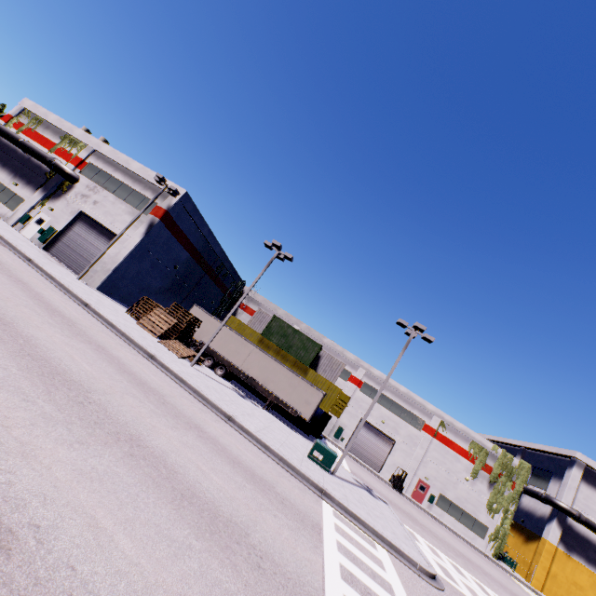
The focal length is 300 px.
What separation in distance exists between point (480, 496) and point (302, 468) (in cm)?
3505

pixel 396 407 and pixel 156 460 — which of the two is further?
pixel 396 407

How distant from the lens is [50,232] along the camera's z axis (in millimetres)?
25438

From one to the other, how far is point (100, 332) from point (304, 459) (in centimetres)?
1167

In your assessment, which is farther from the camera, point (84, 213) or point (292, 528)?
point (84, 213)

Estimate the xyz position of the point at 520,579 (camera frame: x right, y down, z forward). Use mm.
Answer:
(23058, 29246, 30938)

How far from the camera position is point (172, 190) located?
78.6 feet

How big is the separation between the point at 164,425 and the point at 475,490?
41896 mm

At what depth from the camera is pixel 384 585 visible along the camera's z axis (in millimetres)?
8258

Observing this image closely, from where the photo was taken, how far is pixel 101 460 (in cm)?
529

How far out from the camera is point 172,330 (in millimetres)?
21516

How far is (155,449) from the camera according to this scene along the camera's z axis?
691 centimetres

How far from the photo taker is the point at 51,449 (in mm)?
4754

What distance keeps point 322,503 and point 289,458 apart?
2416 millimetres

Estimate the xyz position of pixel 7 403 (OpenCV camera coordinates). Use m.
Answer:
(-4.94, 1.80, 5.07)

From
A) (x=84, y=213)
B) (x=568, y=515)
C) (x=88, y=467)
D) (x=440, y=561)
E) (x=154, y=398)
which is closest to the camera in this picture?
(x=88, y=467)

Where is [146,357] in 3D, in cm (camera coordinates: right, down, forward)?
(-735, 287, 1447)

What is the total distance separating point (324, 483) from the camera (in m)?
13.4

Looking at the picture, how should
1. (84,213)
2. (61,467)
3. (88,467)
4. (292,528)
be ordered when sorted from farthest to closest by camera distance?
(84,213) > (292,528) > (88,467) > (61,467)

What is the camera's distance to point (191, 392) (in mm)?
13789

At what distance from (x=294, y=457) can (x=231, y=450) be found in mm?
5159

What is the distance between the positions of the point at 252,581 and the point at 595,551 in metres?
50.3
